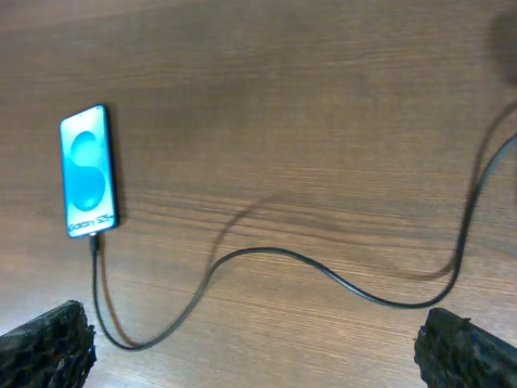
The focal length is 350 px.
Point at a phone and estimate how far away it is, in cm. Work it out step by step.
Location: (83, 128)
Edge pixels: (84, 110), (93, 233)
Span in the image = √((93 - 84)² + (233 - 110)²) = 123 px
True span ≈ 15.7 cm
Depth = focal length × true span / span in the image = 350 × 15.7 / 123 = 44.7 cm
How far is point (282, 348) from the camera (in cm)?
33.5
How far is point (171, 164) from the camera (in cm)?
40.5
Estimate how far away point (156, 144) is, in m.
0.42
